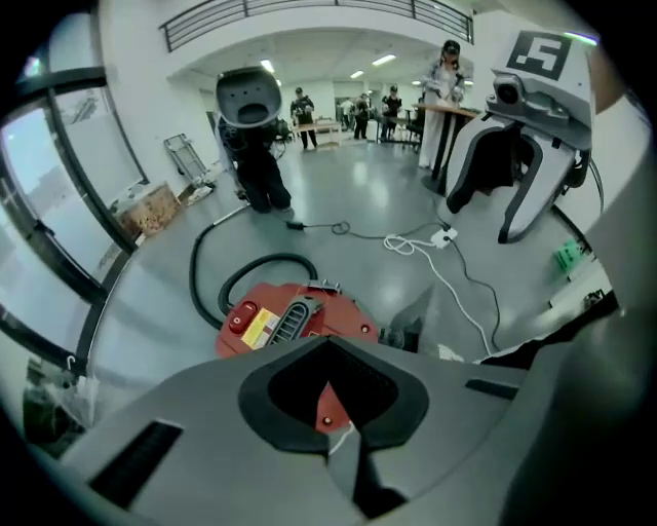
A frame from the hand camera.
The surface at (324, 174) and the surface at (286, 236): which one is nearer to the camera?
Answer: The surface at (286, 236).
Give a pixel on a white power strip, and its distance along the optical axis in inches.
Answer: (442, 238), 32.1 in
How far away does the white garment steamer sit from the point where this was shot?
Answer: No white garment steamer visible.
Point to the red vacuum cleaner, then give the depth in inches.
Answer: (298, 317), 7.5 in
